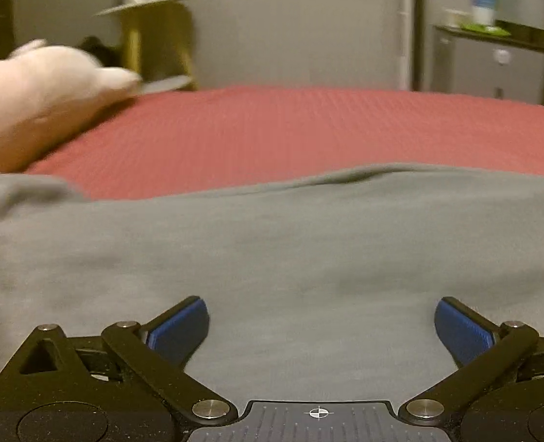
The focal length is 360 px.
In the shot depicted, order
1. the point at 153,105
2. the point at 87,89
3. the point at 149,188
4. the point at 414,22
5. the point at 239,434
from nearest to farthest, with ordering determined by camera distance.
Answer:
the point at 239,434, the point at 149,188, the point at 87,89, the point at 153,105, the point at 414,22

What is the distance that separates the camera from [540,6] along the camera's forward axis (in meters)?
0.967

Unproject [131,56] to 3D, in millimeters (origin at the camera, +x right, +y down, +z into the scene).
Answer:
(-720, -798, 1556)

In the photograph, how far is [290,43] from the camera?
176.8 centimetres

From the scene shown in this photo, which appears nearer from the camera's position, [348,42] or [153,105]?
[153,105]

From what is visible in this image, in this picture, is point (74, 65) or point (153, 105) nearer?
point (74, 65)

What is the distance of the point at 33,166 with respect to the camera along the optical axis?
1.075ft

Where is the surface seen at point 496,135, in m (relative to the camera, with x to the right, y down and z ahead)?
(0.244, -0.096, 0.334)

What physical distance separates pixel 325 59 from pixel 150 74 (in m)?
1.014

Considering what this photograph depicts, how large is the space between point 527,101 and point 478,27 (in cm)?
39.8

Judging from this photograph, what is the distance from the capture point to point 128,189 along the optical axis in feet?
0.952

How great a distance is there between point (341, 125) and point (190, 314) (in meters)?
0.297

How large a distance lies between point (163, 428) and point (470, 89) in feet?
5.043

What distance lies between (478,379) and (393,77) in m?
1.938

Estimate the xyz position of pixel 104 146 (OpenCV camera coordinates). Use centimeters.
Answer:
(-19.3, -8.3, 37.4)

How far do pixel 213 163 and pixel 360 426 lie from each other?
0.284 m

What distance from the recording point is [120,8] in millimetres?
1399

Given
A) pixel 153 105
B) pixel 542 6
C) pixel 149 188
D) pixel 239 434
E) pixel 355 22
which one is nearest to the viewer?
pixel 239 434

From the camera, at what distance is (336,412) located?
0.198 ft

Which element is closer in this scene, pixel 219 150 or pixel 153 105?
pixel 219 150

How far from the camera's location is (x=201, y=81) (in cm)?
196.7

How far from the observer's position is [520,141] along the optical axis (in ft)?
1.050

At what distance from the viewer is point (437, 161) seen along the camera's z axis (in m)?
0.288
